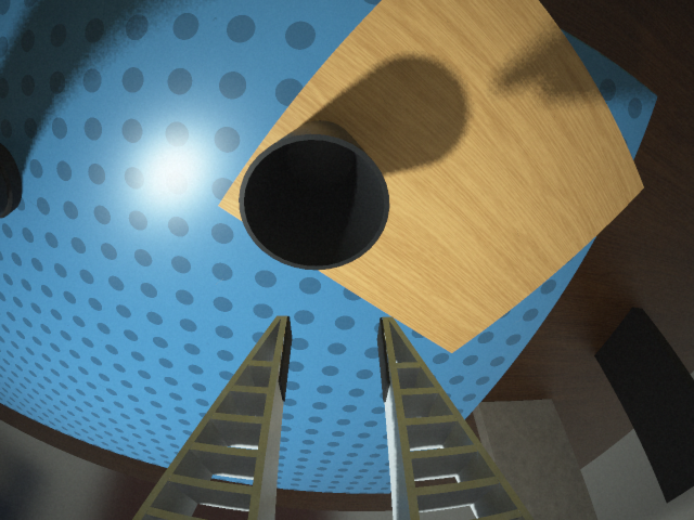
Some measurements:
| direct distance the point at (324,464)–the cup located at (315,198) | 57.2 centimetres |
| distance between the point at (232,161) and the point at (557,74) | 28.2 centimetres |
| the point at (201,124) depth value | 24.1 centimetres |
| the cup located at (315,198) camera depth | 26.1 centimetres |
| depth to the point at (374,225) | 19.9 centimetres |
| shallower of the point at (324,464) and the point at (421,210) | the point at (421,210) |
| depth of the point at (380,195) | 19.0 centimetres |
